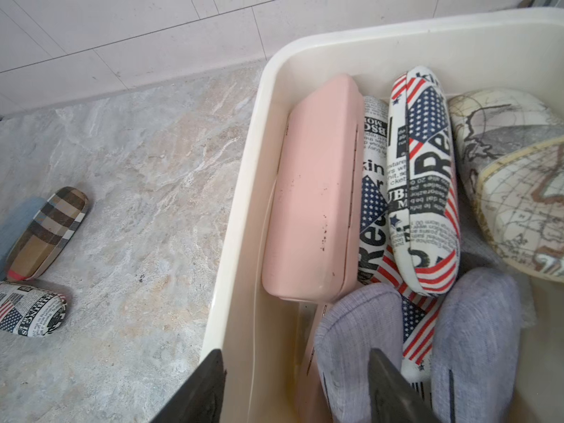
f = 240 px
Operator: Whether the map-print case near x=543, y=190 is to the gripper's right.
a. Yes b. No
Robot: a
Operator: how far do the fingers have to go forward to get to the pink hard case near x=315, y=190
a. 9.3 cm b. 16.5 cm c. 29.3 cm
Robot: a
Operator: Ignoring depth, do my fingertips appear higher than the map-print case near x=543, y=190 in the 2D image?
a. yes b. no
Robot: b
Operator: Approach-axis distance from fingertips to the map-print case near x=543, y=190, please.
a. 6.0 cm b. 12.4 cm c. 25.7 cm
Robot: a
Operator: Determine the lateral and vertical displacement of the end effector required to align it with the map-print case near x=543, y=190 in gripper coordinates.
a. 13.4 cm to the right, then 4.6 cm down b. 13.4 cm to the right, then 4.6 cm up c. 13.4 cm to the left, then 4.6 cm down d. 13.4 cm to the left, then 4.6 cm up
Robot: b
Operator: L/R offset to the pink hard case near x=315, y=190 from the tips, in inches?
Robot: 0.6 in to the right
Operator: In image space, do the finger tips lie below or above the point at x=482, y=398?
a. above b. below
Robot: a
